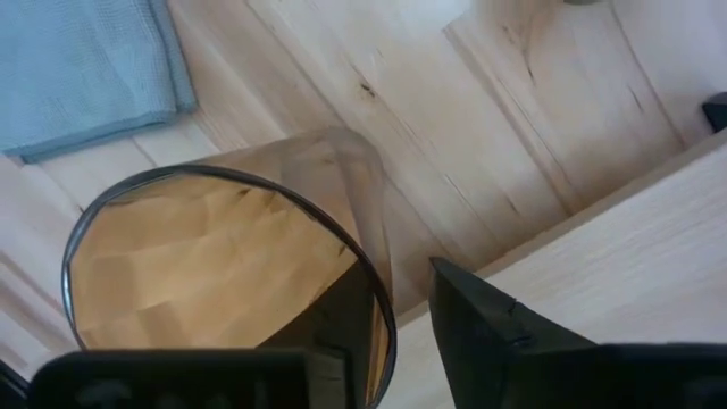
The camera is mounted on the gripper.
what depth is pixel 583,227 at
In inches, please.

7

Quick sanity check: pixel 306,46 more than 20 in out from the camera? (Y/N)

N.

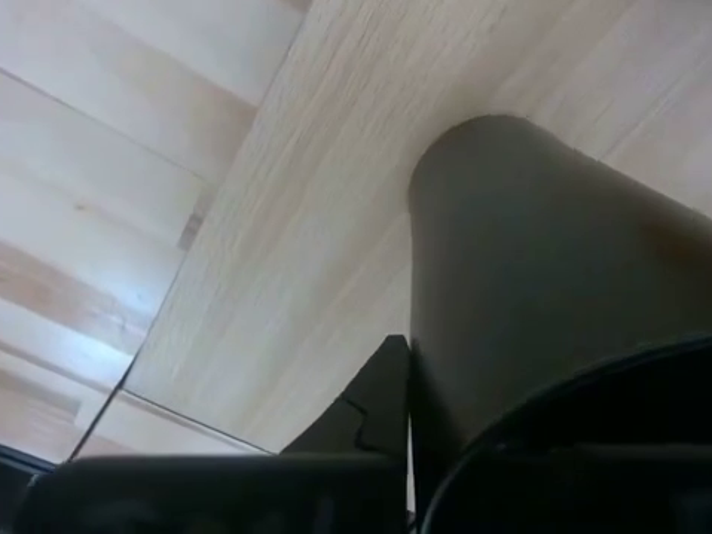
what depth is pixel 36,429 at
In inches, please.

13

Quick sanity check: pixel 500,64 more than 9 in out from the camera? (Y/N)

N.

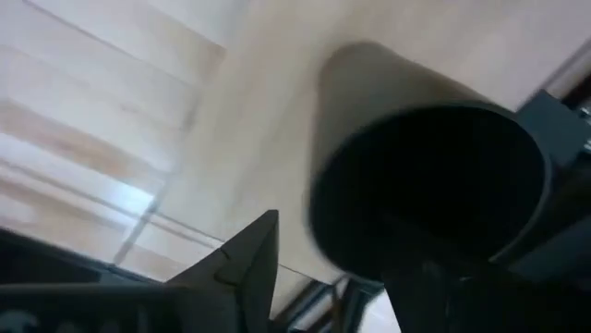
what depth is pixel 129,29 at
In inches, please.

9

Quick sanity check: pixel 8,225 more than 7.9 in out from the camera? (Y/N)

Y.

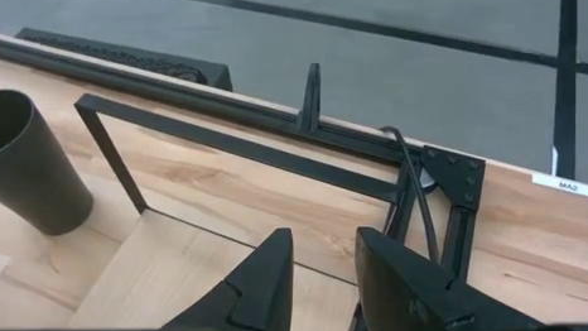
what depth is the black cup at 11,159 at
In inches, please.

12

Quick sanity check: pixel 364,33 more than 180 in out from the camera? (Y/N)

N.

